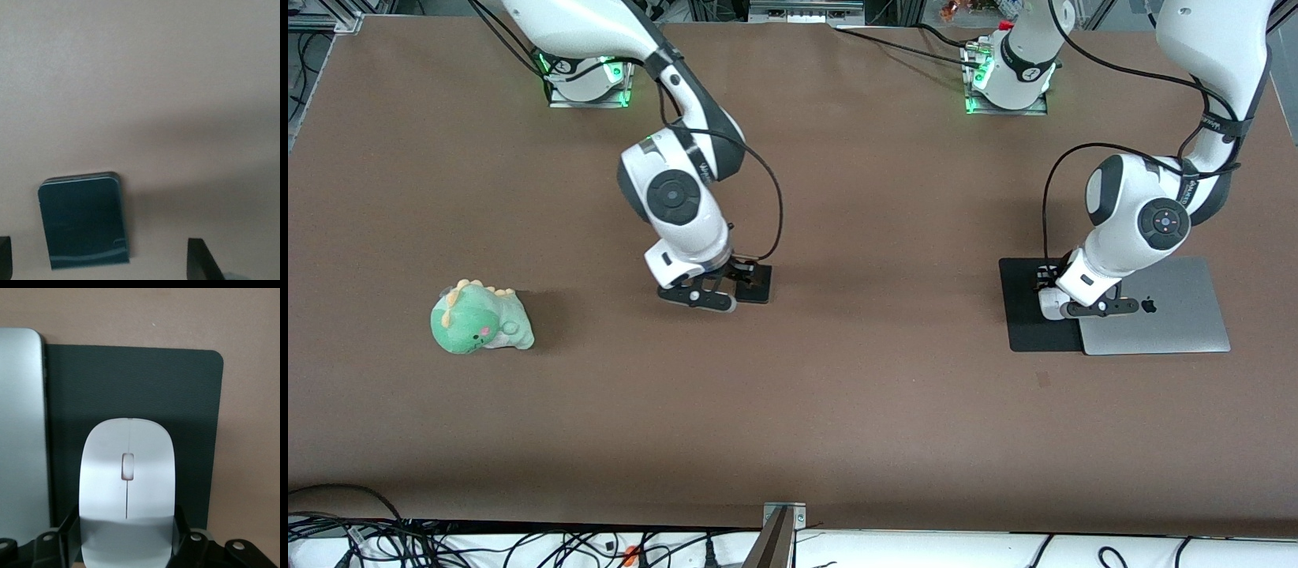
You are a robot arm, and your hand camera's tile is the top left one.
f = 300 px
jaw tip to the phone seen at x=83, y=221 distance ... 4 in
